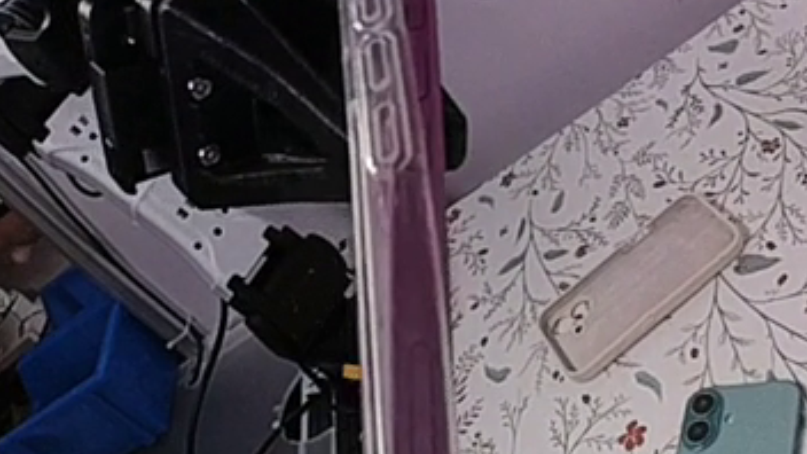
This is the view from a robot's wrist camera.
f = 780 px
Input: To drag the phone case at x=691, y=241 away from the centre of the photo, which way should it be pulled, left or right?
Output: right
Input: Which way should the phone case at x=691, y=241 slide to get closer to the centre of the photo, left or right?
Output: left
